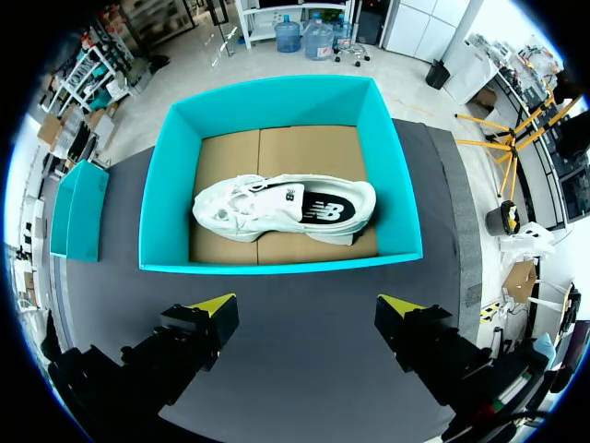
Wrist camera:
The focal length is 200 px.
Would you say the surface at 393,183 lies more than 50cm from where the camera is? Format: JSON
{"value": false}

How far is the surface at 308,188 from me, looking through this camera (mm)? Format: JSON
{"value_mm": 286}

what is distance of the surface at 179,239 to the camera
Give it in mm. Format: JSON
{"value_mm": 297}

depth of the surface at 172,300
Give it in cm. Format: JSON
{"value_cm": 31.4}

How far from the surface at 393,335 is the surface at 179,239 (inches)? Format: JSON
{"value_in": 13.9}

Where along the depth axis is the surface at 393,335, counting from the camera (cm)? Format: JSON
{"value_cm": 8.0}

